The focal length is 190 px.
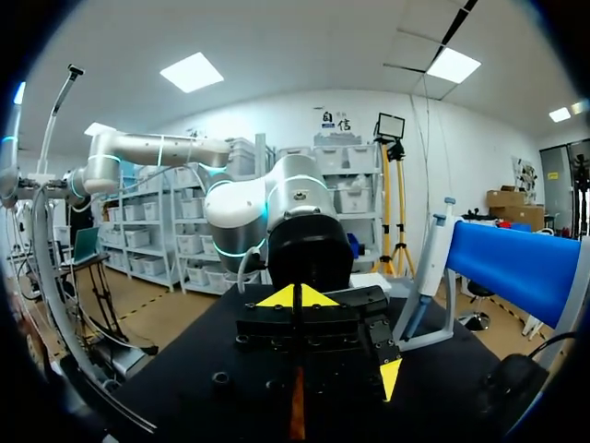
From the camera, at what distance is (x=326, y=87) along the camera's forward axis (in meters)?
2.190

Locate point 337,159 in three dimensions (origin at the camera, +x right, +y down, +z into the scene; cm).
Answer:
(37.2, -53.9, 179.3)

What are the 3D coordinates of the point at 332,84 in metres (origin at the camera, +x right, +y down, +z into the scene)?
(0.438, -1.723, 2.122)

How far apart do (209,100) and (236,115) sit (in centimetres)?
50.0

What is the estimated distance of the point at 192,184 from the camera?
1.980 metres

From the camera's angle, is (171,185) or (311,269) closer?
(311,269)

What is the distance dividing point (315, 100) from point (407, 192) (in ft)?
5.582

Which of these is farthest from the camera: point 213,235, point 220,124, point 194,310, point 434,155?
point 220,124

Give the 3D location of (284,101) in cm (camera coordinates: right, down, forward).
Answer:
(-19.9, -154.9, 231.6)

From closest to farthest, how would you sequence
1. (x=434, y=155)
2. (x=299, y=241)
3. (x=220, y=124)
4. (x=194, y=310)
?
(x=299, y=241) → (x=194, y=310) → (x=434, y=155) → (x=220, y=124)

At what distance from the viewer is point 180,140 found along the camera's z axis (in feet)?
1.624

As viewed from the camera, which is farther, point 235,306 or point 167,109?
point 167,109

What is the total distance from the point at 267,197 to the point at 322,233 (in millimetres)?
182

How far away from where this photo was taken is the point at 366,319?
0.486 feet

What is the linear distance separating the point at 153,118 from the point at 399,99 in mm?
3848

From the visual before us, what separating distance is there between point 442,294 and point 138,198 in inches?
188.52

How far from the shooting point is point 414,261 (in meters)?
2.201

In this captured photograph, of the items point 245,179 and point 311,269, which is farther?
point 245,179

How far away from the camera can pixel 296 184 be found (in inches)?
10.41

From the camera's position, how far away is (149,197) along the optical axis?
261.0cm

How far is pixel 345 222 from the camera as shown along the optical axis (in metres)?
2.309

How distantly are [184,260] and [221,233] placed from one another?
2496mm

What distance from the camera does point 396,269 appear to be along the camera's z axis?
2078mm
